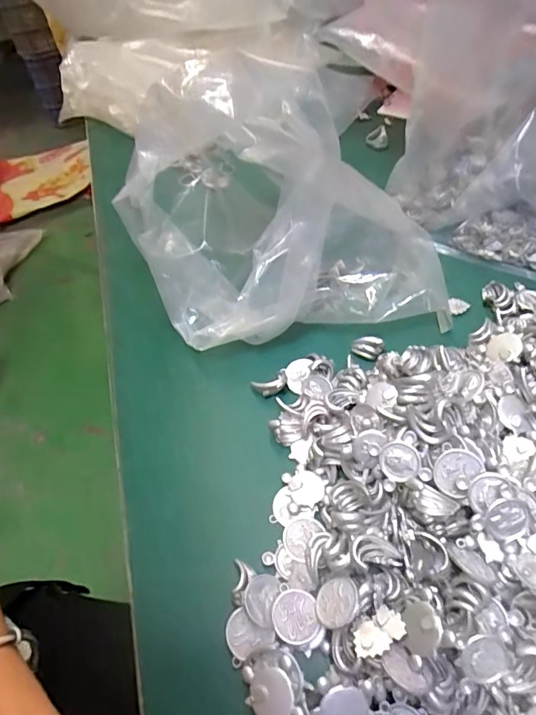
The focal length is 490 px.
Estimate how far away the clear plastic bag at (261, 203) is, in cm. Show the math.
Opposite edges: (129, 235), (429, 237)
Actual size ≈ 23.6 cm
Size in pixels = √((429 − 129)² + (237 − 235)²) = 300 px
Distance = focal length × actual size ÷ size in pixels = 490 × 23.6 ÷ 300 = 38.5 cm
